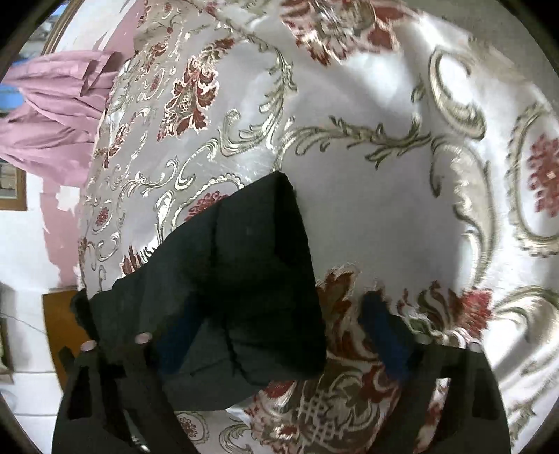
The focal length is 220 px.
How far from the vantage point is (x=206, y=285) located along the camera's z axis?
11.0 cm

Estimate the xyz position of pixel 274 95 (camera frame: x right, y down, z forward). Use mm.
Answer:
(-5, -94, 123)

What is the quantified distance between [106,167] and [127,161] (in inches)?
3.84

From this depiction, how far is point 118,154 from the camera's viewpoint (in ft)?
0.860

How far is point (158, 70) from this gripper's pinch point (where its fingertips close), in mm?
434

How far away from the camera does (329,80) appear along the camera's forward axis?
0.104m

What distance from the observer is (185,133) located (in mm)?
177

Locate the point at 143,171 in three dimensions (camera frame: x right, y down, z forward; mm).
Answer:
(-161, -75, 207)

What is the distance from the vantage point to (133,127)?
0.260m

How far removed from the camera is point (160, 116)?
21.1cm

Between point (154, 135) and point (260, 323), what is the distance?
0.813ft

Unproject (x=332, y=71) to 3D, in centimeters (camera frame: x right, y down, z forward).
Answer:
(3.2, -10.2, 10.2)

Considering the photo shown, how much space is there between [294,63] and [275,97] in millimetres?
34

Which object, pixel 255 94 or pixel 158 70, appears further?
pixel 158 70

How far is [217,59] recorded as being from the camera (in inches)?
6.11

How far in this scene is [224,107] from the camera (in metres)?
0.146

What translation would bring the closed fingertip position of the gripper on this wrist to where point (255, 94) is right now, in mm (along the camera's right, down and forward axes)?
(-20, -138, 0)

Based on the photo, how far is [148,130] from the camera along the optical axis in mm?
223

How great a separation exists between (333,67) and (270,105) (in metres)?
0.049

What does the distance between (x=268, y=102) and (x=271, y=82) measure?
0.019m

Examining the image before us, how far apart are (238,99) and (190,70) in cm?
13.3
